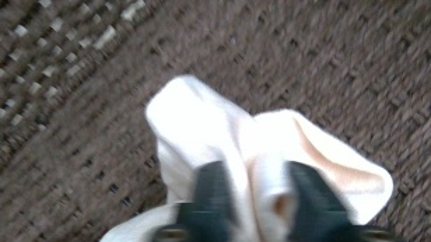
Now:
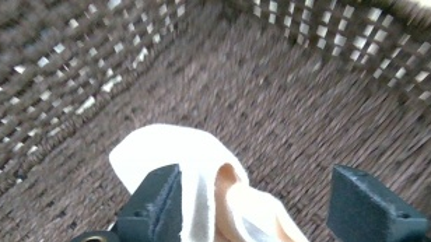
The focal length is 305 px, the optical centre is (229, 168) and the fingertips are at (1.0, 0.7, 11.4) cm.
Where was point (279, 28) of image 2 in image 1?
out of view
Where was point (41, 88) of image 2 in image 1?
[50, 15]
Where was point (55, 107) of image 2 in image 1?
[70, 39]
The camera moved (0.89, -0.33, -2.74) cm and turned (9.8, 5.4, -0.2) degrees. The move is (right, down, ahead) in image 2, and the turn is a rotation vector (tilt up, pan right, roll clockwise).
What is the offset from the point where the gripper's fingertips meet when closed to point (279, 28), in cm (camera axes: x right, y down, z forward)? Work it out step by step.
Match in image 1: out of view, so can't triangulate
Depth: about 20.6 cm
Right of the camera = (x - centre x) * depth / focal length = (279 - 229) * 20.6 / 305 = 3.4 cm
Down from the camera = (y - centre y) * depth / focal length = (28 - 168) * 20.6 / 305 = -9.5 cm
Offset = (right, down, depth) - fingertips = (3.4, -9.5, 20.6) - (1.0, 0.7, 11.4) = (2.4, -10.2, 9.2) cm
Between the fingers? no
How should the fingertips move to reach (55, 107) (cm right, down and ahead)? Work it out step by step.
Match in image 1: (70, 39)
Lens distortion: small
Corrected for the turn = (70, 39) rotated by (-9.8, -5.4, 0.2) degrees = (42, 91)
Parallax in y = 91 - 107 = -16 px
Pixels from centre = 91 - 168 = -77 px
Depth = (focal length * move down - pixels from centre * move ahead) / parallax = (305 * (-0.33) - (-77) * (-2.74)) / (-16) = (-100.65 - 210.98) / (-16) = -311.63 / (-16) = 19.5 cm
Right of the camera: about -11.3 cm
Down from the camera: about -4.0 cm
Offset = (right, down, depth) - fingertips = (-11.3, -4.0, 19.5) - (1.0, 0.7, 11.4) = (-12.3, -4.7, 8.1) cm
Between the fingers? no
